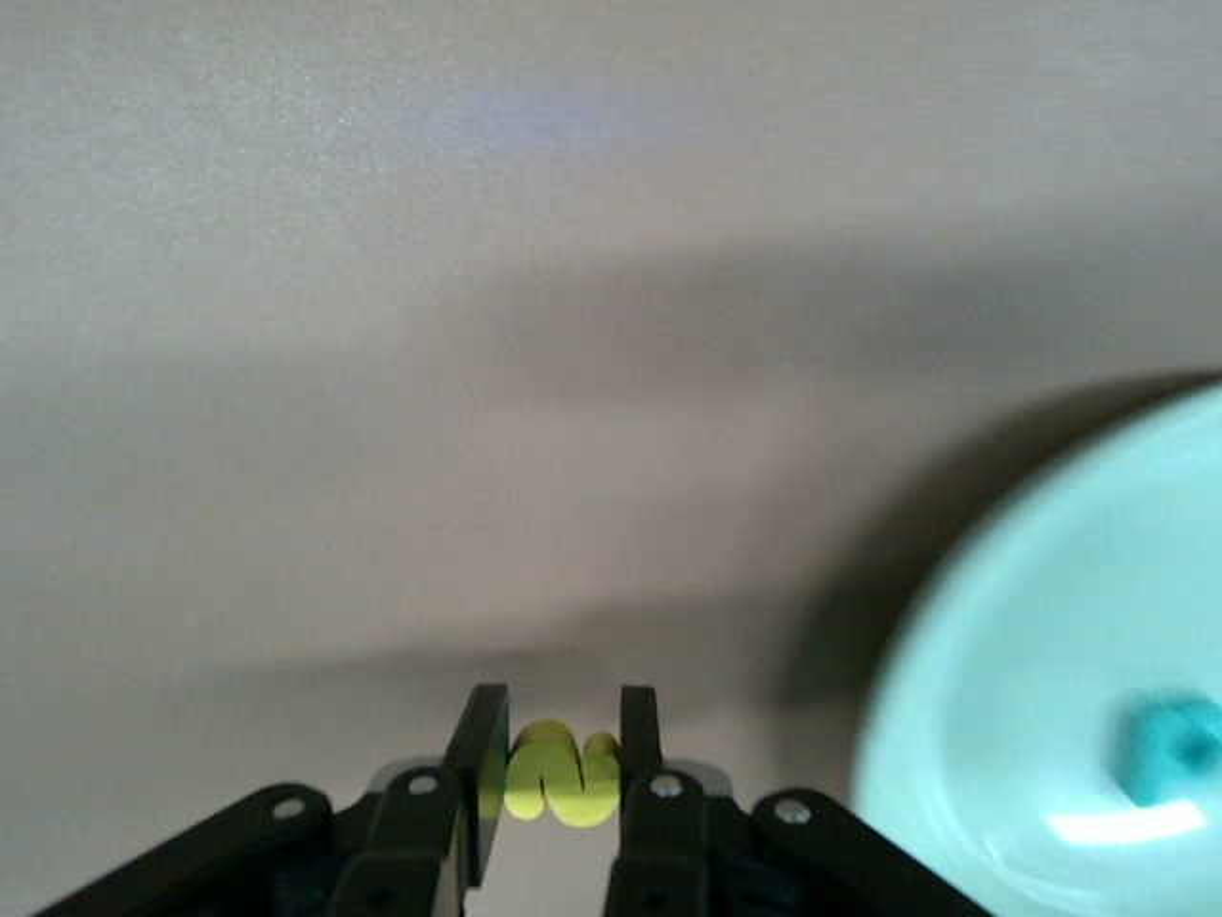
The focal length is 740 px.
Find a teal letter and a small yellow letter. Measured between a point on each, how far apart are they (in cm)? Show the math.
Teal letter: pixel (1159, 746), depth ≈ 19.1 cm
Small yellow letter: pixel (558, 778), depth ≈ 14.2 cm
Gap across the image ≈ 15.4 cm
Depth gap = 19.1 - 14.2 = 4.9 cm
Distance = sqrt(gap across the image^2 + depth gap^2) = sqrt(15.4^2 + 4.9^2) = 16.2 cm
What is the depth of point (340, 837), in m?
0.111
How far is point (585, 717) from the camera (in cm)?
19.2
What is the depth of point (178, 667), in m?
0.185
